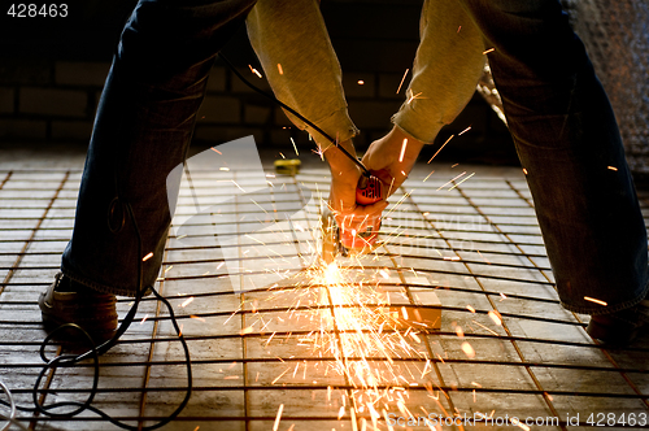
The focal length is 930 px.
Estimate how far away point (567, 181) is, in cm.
152.9
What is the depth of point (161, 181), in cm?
151.5
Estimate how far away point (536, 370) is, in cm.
155.0
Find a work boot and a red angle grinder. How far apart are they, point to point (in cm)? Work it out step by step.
Work boot: at (78, 308), depth ≈ 158.4 cm
Red angle grinder: at (348, 235), depth ≈ 181.8 cm
Difference in the image plane ≈ 48.0 cm
Depth difference = 181.8 - 158.4 = 23.4 cm
Straight-line distance = √(difference in the image plane² + depth difference²) = √(48.0² + 23.4²) = 53.4 cm
